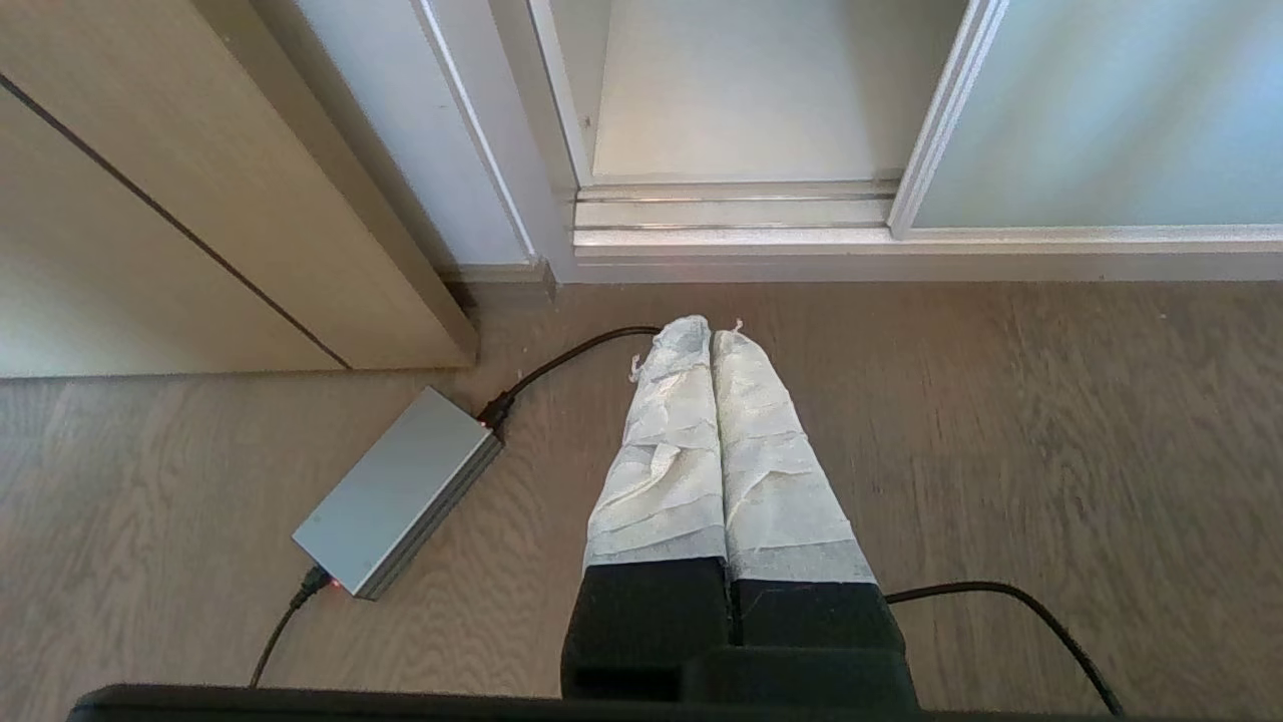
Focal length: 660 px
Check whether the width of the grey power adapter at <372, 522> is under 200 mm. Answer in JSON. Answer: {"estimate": true}
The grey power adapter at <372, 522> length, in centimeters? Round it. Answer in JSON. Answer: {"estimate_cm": 20}
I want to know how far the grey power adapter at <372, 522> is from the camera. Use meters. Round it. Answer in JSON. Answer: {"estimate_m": 0.66}
